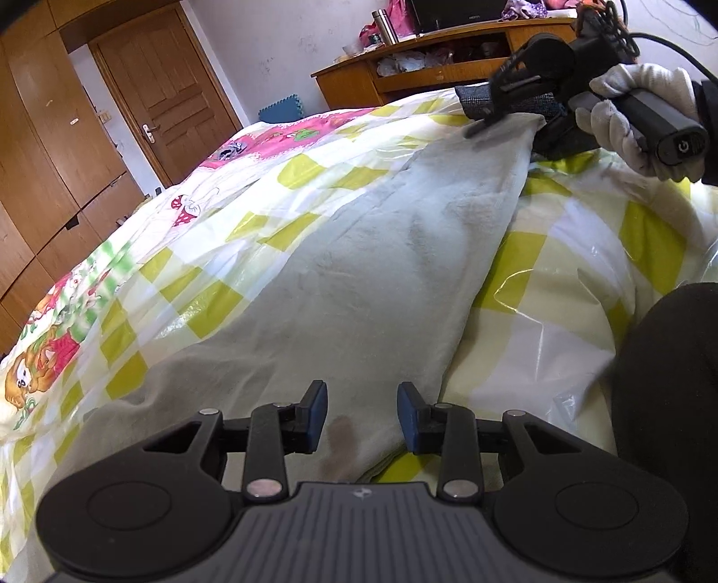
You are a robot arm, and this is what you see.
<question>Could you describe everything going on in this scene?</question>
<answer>A grey piece of fabric is stretched out over a checked, shiny covering, with black gripper jaws in the foreground and a gloved hand holding another black device at the far end of the cloth. Brightly coloured cartoon-patterned fabric lies further back. Behind it are wooden cabinets, a brown door and a wooden desk with assorted items on it.</answer>
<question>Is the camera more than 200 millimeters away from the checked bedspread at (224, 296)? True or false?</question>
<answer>True.</answer>
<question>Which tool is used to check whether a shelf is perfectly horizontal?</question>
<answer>A spirit level</answer>
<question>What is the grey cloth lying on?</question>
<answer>A yellow-green and white checked covering</answer>
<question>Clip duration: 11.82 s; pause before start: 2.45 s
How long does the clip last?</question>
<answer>The clip lasts 11.82 s.</answer>
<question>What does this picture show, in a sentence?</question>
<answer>It shows a grey cloth laid out on a checked covering in a room, with one black gripper close to the camera and another held by a gloved hand at the cloth's far end.</answer>
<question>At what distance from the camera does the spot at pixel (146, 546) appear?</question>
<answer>38 millimeters.</answer>
